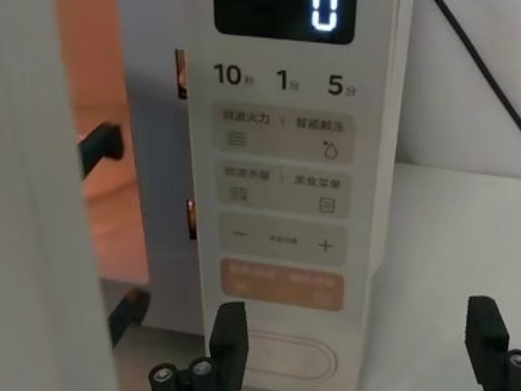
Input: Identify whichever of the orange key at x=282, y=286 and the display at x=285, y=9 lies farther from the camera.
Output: the orange key
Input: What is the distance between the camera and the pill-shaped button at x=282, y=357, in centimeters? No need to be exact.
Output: around 29 centimeters
